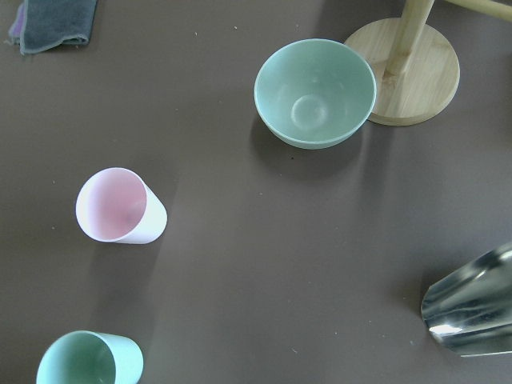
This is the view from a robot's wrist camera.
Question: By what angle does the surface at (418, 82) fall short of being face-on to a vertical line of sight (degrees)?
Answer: 2

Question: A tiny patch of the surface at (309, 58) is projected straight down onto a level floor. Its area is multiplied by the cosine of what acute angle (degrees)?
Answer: 65

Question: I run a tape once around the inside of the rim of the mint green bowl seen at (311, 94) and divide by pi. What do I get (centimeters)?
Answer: 13

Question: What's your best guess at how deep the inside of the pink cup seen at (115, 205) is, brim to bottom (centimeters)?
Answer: 8

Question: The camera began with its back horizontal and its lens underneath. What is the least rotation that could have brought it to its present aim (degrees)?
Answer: 19

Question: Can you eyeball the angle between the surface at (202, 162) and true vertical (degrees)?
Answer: 90

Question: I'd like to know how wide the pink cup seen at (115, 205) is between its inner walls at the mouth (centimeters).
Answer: 7

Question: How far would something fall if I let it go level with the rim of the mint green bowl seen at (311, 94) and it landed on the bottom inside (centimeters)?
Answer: 5

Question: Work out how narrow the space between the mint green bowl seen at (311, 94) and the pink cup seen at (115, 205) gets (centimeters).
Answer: 14

